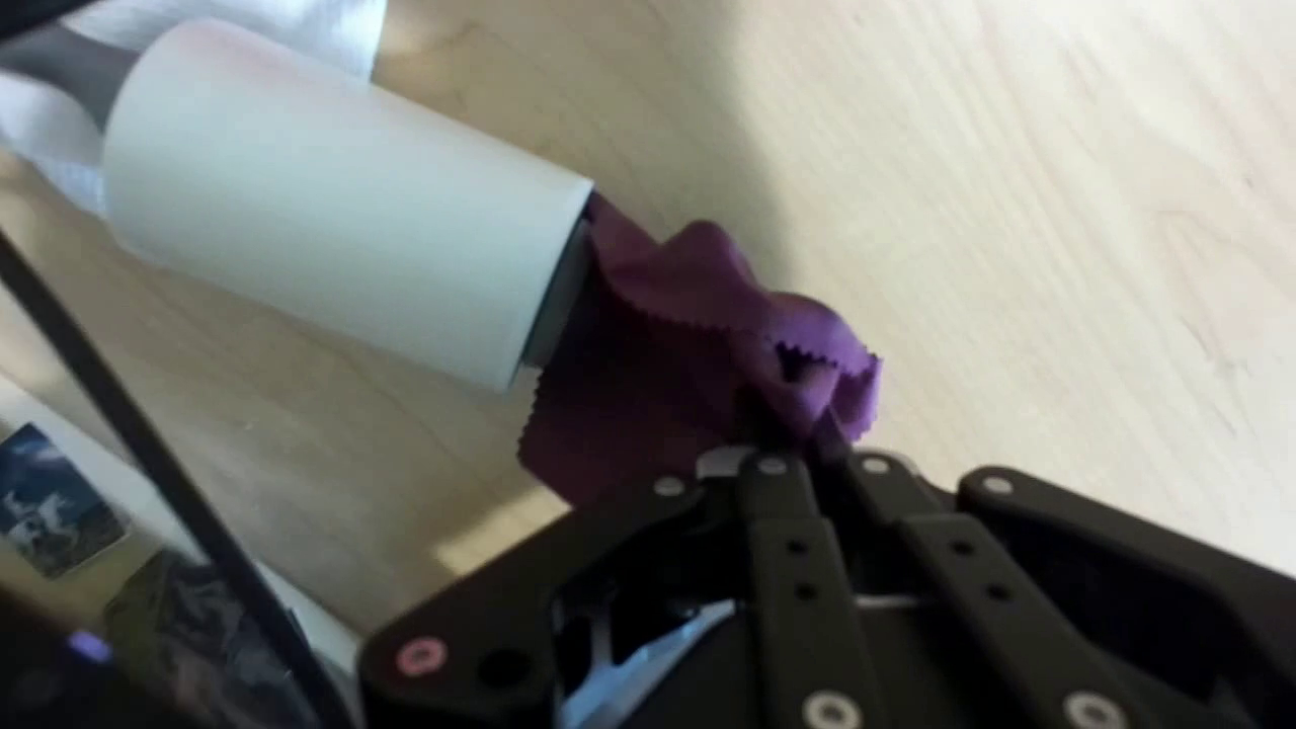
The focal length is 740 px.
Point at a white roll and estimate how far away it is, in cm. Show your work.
Pixel: (344, 203)
Edges: (118, 110), (549, 292)
Size in pixels = √((549 - 118)² + (292 - 110)²) = 468 px
Actual size ≈ 10.7 cm
Distance from the camera = focal length · actual size / size in pixels = 740 · 10.7 / 468 = 16.9 cm
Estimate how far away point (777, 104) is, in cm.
21.9
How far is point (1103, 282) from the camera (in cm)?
23.7
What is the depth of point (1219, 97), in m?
0.213
